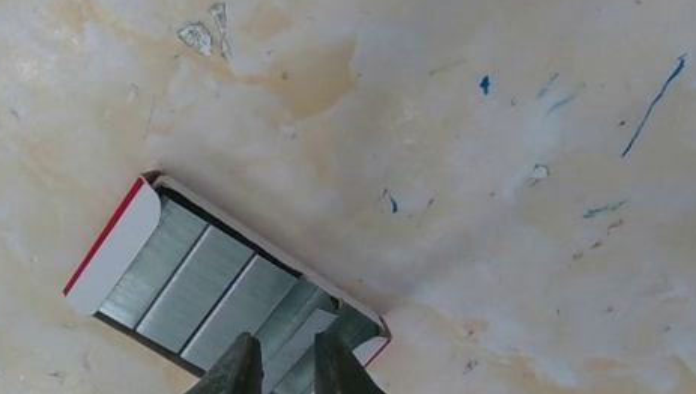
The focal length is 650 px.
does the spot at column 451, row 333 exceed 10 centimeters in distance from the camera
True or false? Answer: true
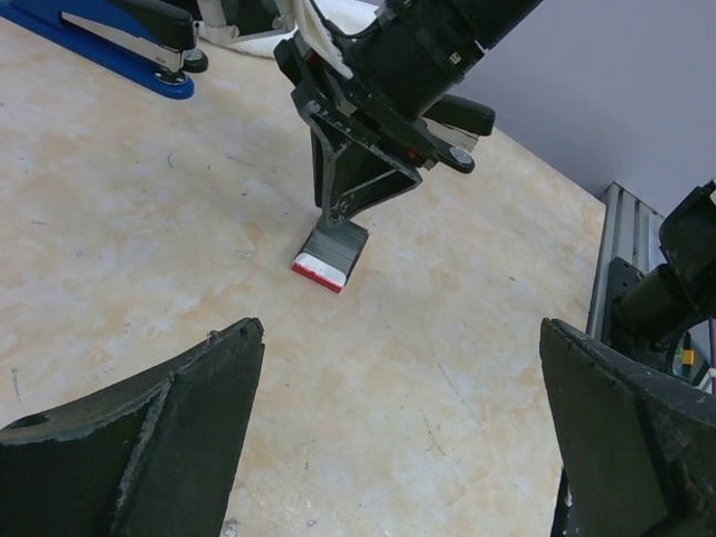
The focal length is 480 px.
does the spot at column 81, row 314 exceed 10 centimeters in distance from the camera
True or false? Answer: true
